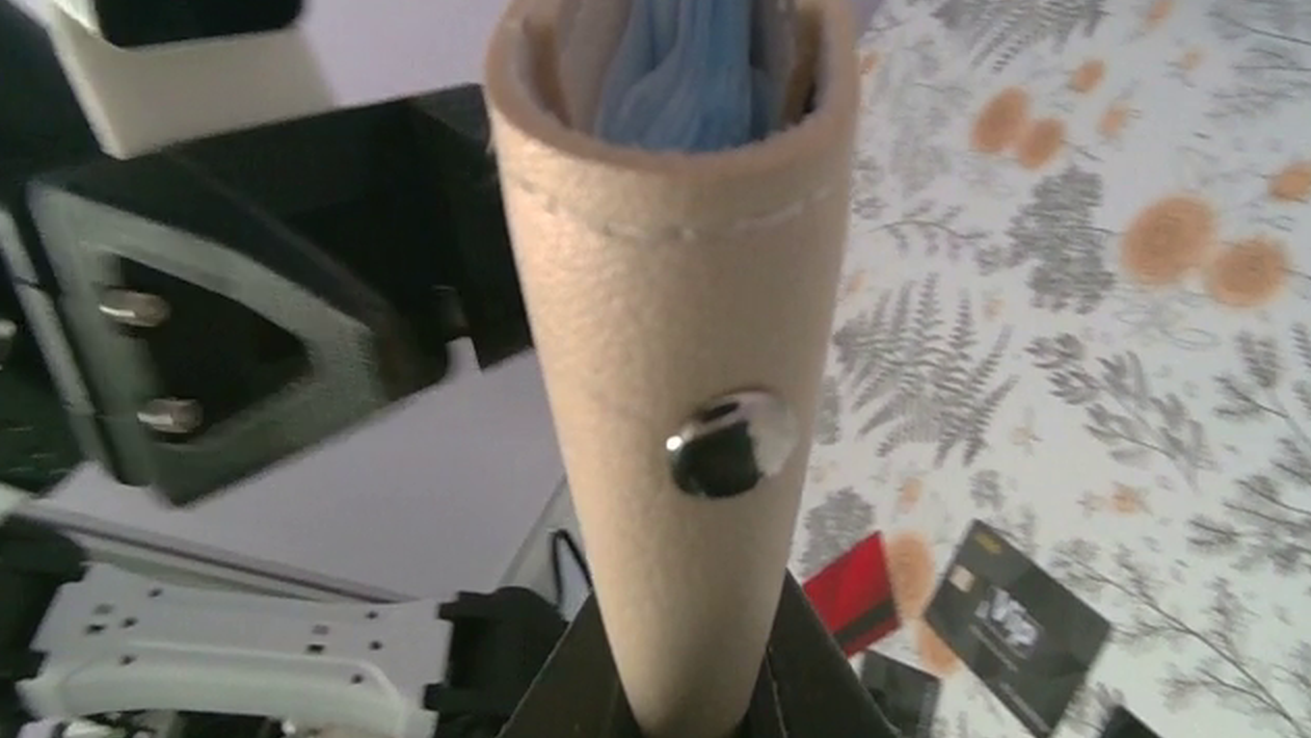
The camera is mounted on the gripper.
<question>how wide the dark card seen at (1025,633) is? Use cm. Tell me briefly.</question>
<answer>The physical width of the dark card seen at (1025,633) comes out to 5.3 cm.</answer>
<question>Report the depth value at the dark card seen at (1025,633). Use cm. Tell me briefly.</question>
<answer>Looking through the camera, the dark card seen at (1025,633) is about 36.3 cm away.</answer>
